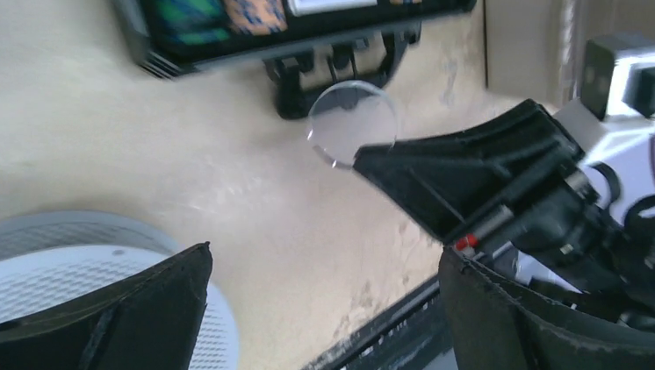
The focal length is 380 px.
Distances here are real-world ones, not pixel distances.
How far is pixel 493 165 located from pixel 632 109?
0.264 ft

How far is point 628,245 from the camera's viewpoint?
22.0 cm

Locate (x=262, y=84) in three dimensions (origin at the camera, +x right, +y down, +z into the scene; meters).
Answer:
(-0.052, -0.082, 0.311)

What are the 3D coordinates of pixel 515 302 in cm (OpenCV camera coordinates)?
(4.5, 2.8, 8.6)

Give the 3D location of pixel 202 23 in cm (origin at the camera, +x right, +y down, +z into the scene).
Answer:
(-7.6, -9.9, 23.5)

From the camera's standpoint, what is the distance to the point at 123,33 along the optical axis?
241mm

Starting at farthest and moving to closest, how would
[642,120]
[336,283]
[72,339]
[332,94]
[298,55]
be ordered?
[336,283]
[332,94]
[298,55]
[642,120]
[72,339]

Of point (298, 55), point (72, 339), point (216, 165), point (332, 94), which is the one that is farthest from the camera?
point (332, 94)

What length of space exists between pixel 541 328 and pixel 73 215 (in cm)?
27.4

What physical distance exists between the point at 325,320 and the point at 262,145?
0.216 metres

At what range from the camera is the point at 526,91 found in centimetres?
44.7

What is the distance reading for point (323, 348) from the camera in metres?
0.433

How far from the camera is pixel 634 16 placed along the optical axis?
0.340 metres

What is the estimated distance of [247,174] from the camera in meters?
0.322

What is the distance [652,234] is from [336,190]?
0.835 feet

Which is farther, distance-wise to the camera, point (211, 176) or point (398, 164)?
point (211, 176)

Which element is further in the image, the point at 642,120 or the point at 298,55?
the point at 298,55

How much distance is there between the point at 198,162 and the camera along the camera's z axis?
0.295m

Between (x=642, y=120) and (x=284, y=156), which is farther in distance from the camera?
(x=284, y=156)

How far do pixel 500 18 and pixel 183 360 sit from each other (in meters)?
0.479

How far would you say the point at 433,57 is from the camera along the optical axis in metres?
0.425

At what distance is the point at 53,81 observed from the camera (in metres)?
0.232

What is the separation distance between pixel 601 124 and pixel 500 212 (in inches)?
2.99
